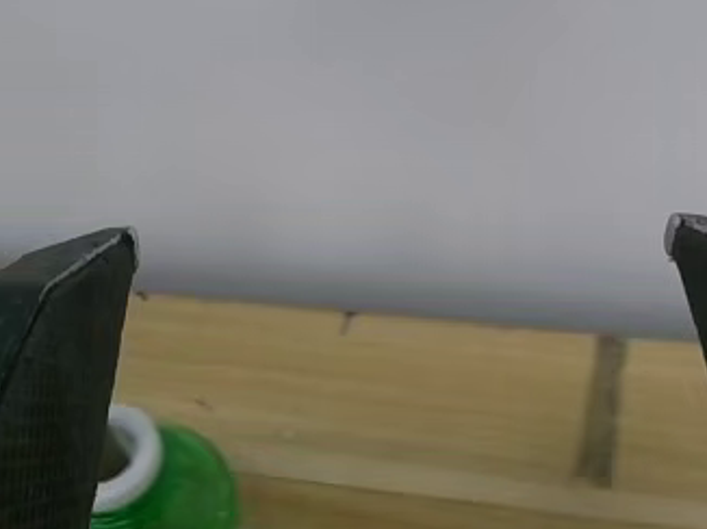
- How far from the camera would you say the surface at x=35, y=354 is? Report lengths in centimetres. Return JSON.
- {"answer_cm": 7.1}
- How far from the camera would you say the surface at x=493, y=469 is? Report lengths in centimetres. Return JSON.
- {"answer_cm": 21.9}
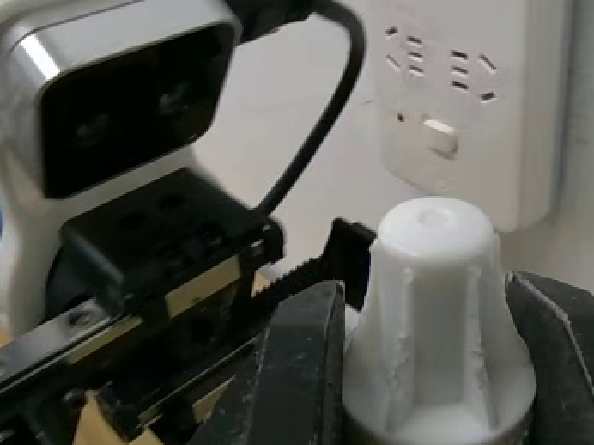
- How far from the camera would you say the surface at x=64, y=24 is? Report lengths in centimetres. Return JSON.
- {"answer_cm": 12.0}
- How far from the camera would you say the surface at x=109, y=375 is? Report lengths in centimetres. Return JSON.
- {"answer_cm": 15.3}
